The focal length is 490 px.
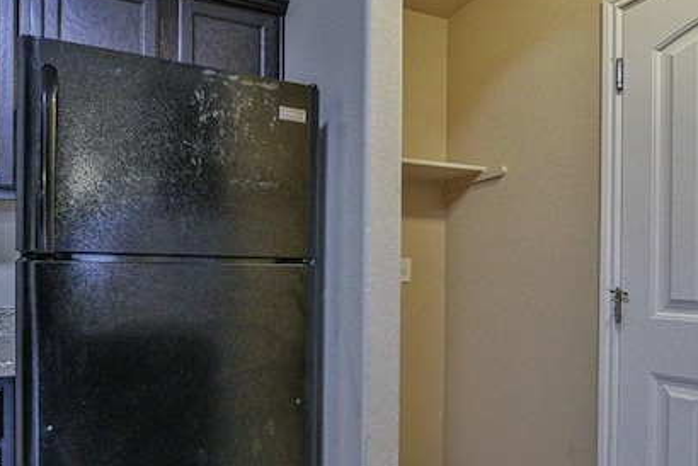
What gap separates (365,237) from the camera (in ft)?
4.21

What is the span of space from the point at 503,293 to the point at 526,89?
0.88 meters

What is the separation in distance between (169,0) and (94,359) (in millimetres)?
1244

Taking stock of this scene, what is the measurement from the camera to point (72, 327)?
1073mm

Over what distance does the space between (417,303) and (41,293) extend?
5.91 ft

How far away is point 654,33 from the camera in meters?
1.71

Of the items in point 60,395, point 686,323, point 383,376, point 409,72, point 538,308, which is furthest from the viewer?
point 409,72

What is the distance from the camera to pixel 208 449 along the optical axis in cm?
120

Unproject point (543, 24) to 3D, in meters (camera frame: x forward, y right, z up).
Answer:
(2.14, 0.79, 0.84)

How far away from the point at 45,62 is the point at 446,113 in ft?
6.50

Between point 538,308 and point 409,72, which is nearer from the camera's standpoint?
point 538,308

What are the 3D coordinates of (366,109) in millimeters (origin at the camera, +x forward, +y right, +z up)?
(1303, 41, 315)

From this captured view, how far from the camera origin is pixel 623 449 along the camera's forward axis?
5.55 ft

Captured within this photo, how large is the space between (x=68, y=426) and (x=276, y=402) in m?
0.51

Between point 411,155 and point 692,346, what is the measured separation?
145 centimetres

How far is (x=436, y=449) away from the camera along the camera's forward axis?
251cm

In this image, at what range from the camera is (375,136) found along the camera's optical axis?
1302 mm

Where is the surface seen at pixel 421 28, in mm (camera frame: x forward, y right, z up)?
(2614, 356, 1032)

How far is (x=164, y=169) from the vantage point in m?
1.20

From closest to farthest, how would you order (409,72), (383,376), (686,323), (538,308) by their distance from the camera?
(383,376) → (686,323) → (538,308) → (409,72)

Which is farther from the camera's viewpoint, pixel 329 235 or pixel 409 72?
pixel 409 72

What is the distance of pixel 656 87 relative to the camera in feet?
5.55

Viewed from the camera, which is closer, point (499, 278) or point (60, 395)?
point (60, 395)
